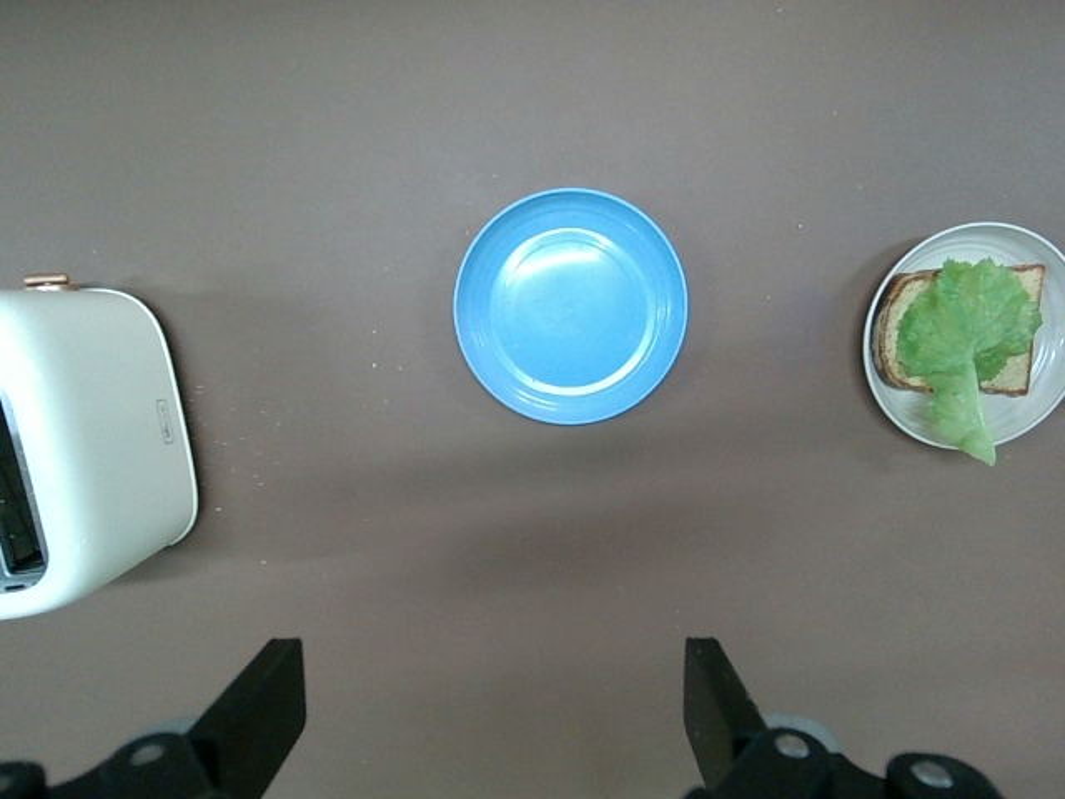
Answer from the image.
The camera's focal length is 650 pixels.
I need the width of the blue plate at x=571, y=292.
About 198mm, judging by the image.
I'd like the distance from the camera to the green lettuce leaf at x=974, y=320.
526mm, roughly.
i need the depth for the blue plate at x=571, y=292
Roughly 562mm.
